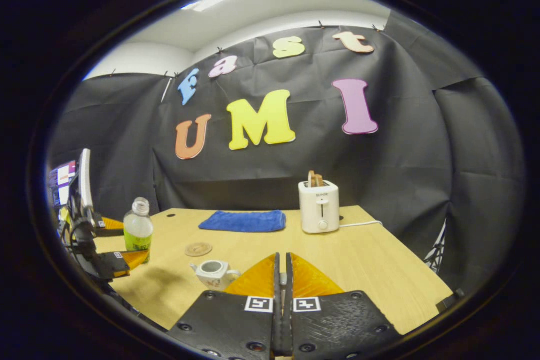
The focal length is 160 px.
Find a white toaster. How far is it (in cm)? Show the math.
Pixel: (318, 198)
Edges: (300, 208), (339, 205)
Size in the image = √((339 - 300)² + (208 - 205)²) = 39 px
Real size ≈ 12.6 cm
Depth = focal length · real size / size in the image = 160 · 12.6 / 39 = 51.7 cm
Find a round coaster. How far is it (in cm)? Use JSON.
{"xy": [198, 249], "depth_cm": 39.8}
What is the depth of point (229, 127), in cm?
78.9
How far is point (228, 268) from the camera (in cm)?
25.0
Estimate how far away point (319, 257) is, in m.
0.35
